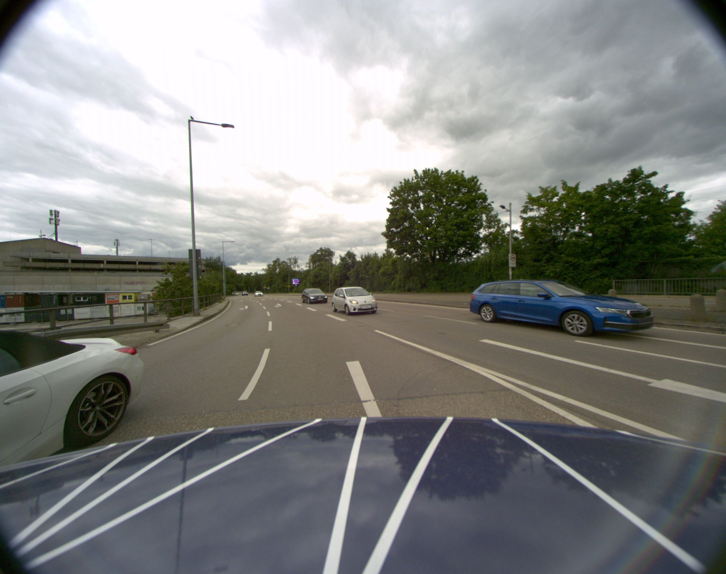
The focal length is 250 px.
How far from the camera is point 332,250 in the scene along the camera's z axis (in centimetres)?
7549

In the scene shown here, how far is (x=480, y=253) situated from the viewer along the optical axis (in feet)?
98.6

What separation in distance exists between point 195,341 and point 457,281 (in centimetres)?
2779

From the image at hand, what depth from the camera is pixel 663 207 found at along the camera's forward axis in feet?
55.5

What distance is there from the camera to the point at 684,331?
6.67m

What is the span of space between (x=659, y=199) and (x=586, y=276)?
5939 mm

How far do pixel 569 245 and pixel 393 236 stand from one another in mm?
17645

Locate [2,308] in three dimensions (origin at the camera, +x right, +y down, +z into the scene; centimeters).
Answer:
(-7201, 367, 5070)

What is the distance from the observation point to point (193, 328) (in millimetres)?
11801

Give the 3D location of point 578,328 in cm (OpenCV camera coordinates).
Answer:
(528, 97, 630)

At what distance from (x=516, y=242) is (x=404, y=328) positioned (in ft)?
71.4

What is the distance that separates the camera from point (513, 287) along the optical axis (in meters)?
8.03

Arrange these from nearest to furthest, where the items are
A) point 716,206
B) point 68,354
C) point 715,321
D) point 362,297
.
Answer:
1. point 68,354
2. point 715,321
3. point 362,297
4. point 716,206

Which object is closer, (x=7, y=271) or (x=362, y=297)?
(x=362, y=297)

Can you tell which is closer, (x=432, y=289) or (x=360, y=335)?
(x=360, y=335)

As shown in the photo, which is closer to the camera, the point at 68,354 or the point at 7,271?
the point at 68,354

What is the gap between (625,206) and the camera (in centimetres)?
1659

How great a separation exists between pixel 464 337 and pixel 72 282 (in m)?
113

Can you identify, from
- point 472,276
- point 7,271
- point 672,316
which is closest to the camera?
point 672,316

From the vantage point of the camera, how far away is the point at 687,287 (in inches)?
790

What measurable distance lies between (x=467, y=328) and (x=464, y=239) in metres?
21.1

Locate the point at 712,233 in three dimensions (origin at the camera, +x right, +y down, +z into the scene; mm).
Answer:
(37013, -5962, 27077)

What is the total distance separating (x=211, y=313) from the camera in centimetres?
1803
